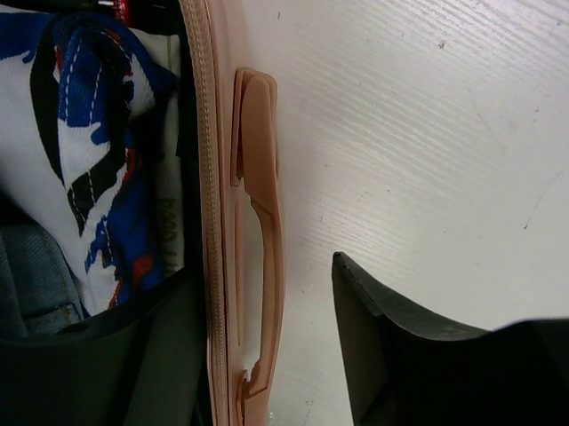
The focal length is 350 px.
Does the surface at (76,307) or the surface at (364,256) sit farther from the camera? The surface at (364,256)
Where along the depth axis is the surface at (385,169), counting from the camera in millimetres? 213 millimetres
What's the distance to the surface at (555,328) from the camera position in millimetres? 33 millimetres
